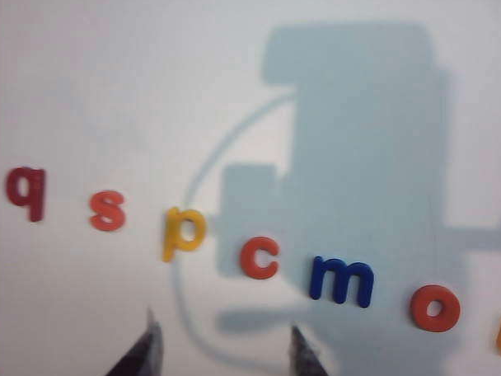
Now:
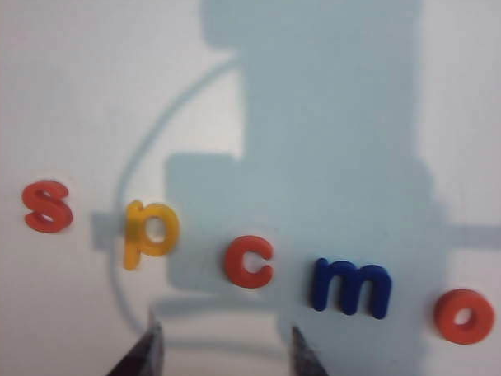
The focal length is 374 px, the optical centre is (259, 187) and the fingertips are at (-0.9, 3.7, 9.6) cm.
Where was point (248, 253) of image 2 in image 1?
[259, 251]
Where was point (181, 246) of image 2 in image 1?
[207, 244]
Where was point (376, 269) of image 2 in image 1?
[362, 266]
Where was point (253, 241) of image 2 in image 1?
[263, 241]
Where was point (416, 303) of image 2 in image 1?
[395, 295]
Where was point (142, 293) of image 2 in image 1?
[173, 282]
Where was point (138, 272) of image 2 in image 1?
[171, 264]
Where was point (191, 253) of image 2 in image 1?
[214, 250]
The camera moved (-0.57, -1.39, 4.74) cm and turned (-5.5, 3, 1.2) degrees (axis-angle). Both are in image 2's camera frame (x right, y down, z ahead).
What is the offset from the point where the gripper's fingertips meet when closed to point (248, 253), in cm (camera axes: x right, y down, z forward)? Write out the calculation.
Match in image 1: (259, 251)
Lens distortion: small
Without the rotation = (259, 251) rotated by (5.5, -3, -1.2) degrees = (240, 215)
Shift in y = 215 − 253 = -38 px
Pixels from centre = 215 − 187 = 28 px
Depth = (focal length × move down − pixels from centre × move ahead) ÷ shift = (374 × (-1.39) − 28 × 4.74) ÷ (-38) = (-519.86 − 132.72) ÷ (-38) = -652.58 ÷ (-38) = 17.2 cm
Right of the camera = (x − centre x) × depth ÷ focal length = (248 − 259) × 17.2 ÷ 374 = -0.5 cm
Down from the camera = (y − centre y) × depth ÷ focal length = (253 − 187) × 17.2 ÷ 374 = 3.0 cm
Offset = (right, down, depth) − fingertips = (-0.5, 3.0, 17.2) − (-0.9, 3.7, 9.6) = (0.4, -0.7, 7.6) cm
Between the fingers? no
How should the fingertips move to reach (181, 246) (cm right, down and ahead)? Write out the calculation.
Match in image 1: (207, 244)
Lens distortion: small
Without the rotation = (207, 244) rotated by (5.5, -3, -1.2) degrees = (188, 209)
Shift in y = 209 − 246 = -37 px
Pixels from centre = 209 − 187 = 22 px
Depth = (focal length × move down − pixels from centre × move ahead) ÷ shift = (374 × (-1.39) − 22 × 4.74) ÷ (-37) = (-519.86 − 104.28) ÷ (-37) = -624.14 ÷ (-37) = 16.9 cm
Right of the camera = (x − centre x) × depth ÷ focal length = (181 − 259) × 16.9 ÷ 374 = -3.5 cm
Down from the camera = (y − centre y) × depth ÷ focal length = (246 − 187) × 16.9 ÷ 374 = 2.7 cm
Offset = (right, down, depth) − fingertips = (-3.5, 2.7, 16.9) − (-0.9, 3.7, 9.6) = (-2.6, -1.0, 7.3) cm
Between the fingers? no
